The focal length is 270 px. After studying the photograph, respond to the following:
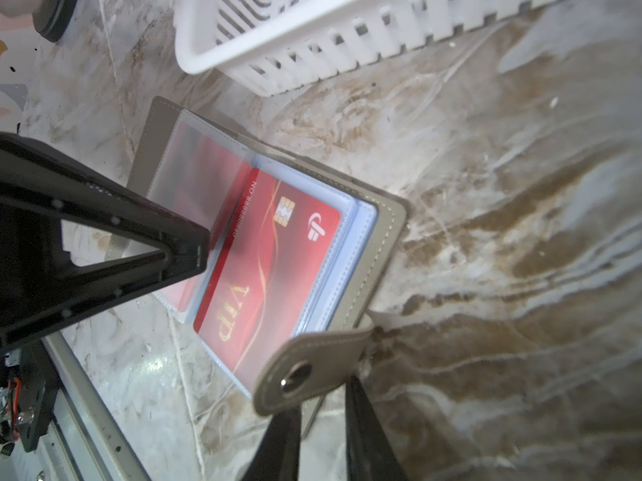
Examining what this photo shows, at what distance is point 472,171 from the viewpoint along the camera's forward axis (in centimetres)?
9.3

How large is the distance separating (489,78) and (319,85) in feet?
0.235

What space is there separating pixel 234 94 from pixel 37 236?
0.115m

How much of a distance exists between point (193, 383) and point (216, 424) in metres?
0.026

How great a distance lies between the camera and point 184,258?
0.380ft

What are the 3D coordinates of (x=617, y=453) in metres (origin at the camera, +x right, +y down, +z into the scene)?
(0.077, 0.052, 0.070)

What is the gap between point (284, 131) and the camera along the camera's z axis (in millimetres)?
138

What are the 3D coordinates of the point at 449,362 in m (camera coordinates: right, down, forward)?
(0.044, 0.039, 0.091)

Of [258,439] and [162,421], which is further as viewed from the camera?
[162,421]

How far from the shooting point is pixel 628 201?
0.238ft

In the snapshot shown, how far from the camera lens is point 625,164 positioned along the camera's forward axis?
7.4 cm

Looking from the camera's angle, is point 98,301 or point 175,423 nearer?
point 98,301

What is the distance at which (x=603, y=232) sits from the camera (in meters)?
0.075

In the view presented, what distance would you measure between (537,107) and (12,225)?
0.168 m

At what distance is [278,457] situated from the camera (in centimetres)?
6.5

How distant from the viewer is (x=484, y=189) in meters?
0.090

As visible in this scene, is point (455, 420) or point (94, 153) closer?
point (455, 420)

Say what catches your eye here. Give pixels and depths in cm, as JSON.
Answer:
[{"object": "VIP card", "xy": [273, 259], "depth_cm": 12.1}, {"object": "open card holder", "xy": [385, 250], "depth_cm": 10.3}]
